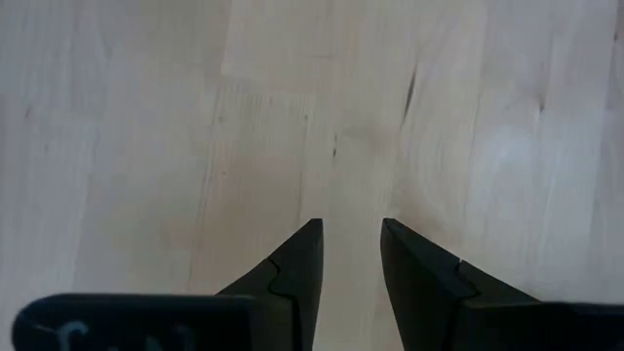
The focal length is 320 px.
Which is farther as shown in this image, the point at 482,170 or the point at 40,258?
the point at 482,170

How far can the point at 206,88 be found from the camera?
0.147m

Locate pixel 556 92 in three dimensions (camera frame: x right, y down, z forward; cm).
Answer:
(15.3, -5.5, 19.8)

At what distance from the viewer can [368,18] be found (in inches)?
6.56

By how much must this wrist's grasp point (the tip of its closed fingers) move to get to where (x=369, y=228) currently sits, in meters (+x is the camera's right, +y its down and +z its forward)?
(0.019, 0.007, 0.058)

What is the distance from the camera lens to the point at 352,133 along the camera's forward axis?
165mm

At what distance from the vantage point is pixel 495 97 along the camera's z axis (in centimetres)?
18.6

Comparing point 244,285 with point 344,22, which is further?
point 344,22

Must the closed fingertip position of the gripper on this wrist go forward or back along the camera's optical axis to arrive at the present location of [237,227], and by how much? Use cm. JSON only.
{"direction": "forward", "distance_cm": 4.2}

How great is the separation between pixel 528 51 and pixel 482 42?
1.37 inches

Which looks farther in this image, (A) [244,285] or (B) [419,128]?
(B) [419,128]

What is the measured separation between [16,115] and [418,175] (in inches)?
7.41

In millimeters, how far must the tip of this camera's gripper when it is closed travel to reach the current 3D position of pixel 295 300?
51

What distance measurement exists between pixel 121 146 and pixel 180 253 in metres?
0.055

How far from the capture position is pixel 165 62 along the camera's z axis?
143mm

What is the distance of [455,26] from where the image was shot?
18.0 centimetres

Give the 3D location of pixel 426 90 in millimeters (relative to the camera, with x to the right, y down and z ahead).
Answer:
(62, -50, 175)

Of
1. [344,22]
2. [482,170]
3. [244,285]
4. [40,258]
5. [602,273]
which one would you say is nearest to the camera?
[244,285]

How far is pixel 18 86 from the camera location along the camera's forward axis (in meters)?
0.130

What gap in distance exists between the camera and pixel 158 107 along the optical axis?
0.143 meters

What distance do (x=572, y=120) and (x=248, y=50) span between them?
0.675 feet

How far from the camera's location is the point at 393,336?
0.563 ft

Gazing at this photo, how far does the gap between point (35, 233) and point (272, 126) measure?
0.364ft

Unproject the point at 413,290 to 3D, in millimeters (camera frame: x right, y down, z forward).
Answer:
(23, 25, 72)

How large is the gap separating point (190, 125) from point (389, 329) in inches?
5.79

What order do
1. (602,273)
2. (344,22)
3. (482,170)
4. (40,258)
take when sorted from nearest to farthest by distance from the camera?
(40,258) < (344,22) < (482,170) < (602,273)

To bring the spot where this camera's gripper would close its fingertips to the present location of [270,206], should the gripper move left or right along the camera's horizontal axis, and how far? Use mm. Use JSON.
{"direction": "left", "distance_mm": 32}
